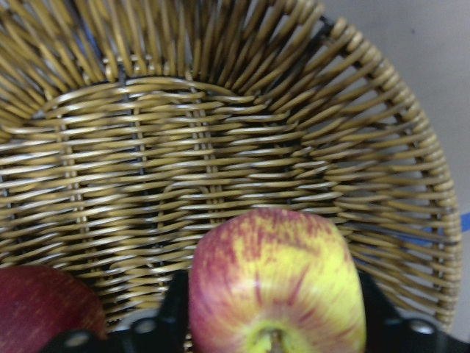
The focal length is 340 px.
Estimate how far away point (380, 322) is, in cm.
10.7
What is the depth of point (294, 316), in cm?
10.6
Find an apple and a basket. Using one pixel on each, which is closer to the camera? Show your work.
Apple: pixel (275, 284), depth ≈ 10.5 cm
Basket: pixel (158, 119), depth ≈ 15.6 cm
Depths: 10.5 < 15.6
Closer: apple
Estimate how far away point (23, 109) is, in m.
0.148
